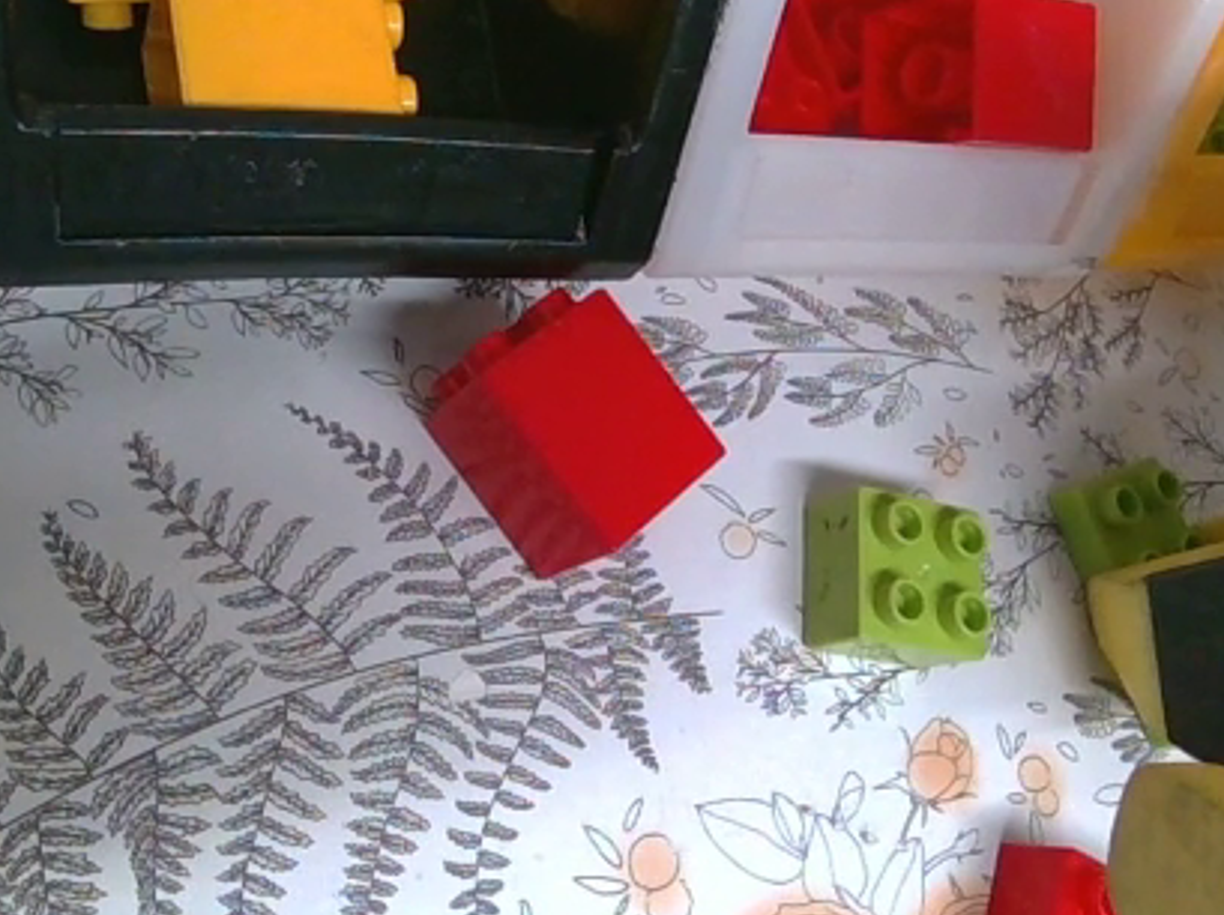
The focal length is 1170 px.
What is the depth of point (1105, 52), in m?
0.25
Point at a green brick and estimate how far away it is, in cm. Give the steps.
Location: (896, 563)
Edges: (806, 573), (983, 580)
Size in the image = sqrt((983 - 806)^2 + (580 - 573)^2) = 177 px
Physical size ≈ 3.6 cm
Depth = focal length * physical size / size in the image = 1170 * 3.6 / 177 = 23.8 cm
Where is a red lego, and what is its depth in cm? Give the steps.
Location: (570, 429)
Edges: (496, 333), (641, 527)
Size in the image = sqrt((641 - 496)^2 + (527 - 333)^2) = 242 px
Physical size ≈ 4.3 cm
Depth = focal length * physical size / size in the image = 1170 * 4.3 / 242 = 20.8 cm
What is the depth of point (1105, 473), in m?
0.29
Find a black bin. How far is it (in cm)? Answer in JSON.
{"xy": [555, 61], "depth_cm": 22.9}
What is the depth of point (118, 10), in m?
0.21
